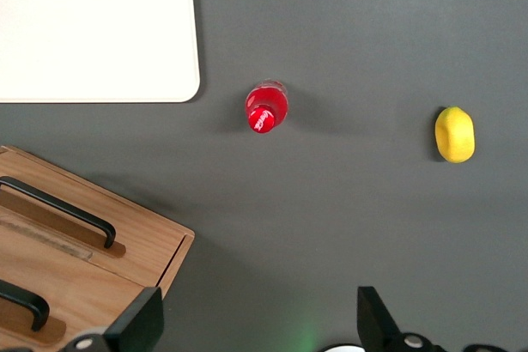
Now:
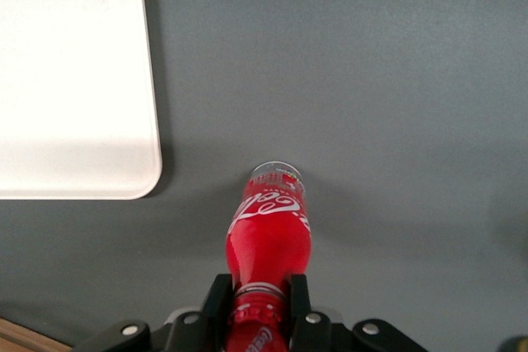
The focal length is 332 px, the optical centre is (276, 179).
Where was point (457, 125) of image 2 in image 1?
[374, 57]
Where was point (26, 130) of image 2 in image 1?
[118, 59]
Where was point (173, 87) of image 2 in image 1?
[207, 33]
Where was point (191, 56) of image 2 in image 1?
[218, 14]
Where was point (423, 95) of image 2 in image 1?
[354, 39]
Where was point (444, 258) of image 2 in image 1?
[371, 143]
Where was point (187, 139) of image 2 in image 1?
[215, 65]
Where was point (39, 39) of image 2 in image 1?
[129, 3]
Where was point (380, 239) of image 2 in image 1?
[331, 130]
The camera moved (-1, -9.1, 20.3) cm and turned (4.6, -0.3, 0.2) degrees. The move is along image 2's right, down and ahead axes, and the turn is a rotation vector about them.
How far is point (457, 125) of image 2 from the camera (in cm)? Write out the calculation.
Same point in image 1: (374, 57)
Lens distortion: small
Without the rotation = (374, 57) rotated by (-4.6, 0.3, -0.2) degrees = (373, 86)
Parallax in x = 373 − 457 = -84 px
Pixels from centre = 373 − 276 = 97 px
Depth = (focal length × move right − pixels from centre × move ahead) / parallax = (332 × (-1) − 97 × 20.3) / (-84) = (-332 − 1969.1) / (-84) = -2301.1 / (-84) = 27.4 cm
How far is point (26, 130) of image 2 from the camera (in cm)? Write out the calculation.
Same point in image 1: (118, 59)
Lens distortion: small
Without the rotation = (118, 59) rotated by (-4.6, 0.3, -0.2) degrees = (124, 89)
Parallax in x = 124 − 26 = 98 px
Pixels from centre = 124 − 276 = -152 px
Depth = (focal length × move right − pixels from centre × move ahead) / parallax = (332 × (-1) − (-152) × 20.3) / 98 = (-332 − (-3085.6)) / 98 = 2753.6 / 98 = 28.1 cm
